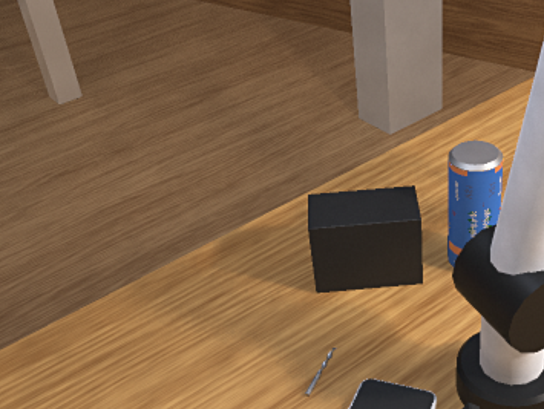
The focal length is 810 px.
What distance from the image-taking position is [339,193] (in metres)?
0.827

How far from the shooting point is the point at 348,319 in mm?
794

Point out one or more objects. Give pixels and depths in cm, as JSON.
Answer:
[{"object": "can", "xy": [472, 192], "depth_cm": 76.2}, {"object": "box", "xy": [365, 239], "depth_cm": 79.1}]

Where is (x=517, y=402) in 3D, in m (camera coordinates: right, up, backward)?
(0.199, -0.162, -0.637)

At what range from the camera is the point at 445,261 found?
847mm

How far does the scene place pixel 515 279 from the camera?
0.587 metres

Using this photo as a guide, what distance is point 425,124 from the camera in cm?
293.0

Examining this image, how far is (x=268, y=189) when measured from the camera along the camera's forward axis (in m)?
2.708

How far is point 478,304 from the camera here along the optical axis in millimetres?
617

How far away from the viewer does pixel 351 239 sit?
0.791 m
